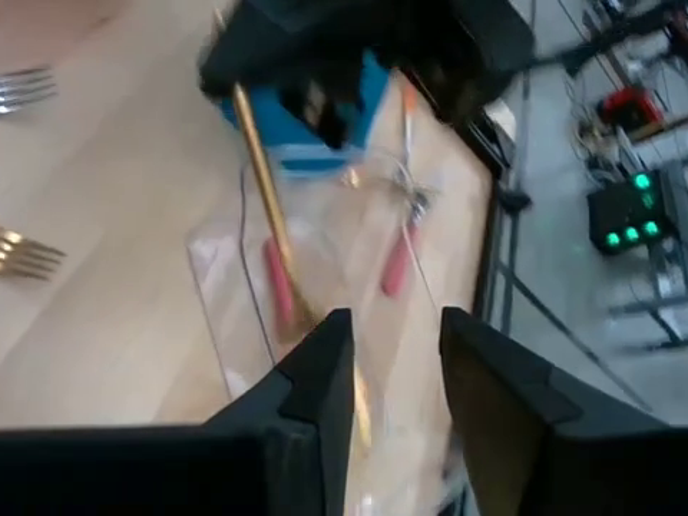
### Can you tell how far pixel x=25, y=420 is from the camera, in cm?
about 26.2 cm

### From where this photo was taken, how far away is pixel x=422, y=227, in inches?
about 22.2 in

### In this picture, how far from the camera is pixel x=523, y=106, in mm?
about 3339 mm

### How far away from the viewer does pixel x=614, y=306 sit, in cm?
about 333.1 cm

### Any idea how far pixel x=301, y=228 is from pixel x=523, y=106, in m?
about 3.367 m

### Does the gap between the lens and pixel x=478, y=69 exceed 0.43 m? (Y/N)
N

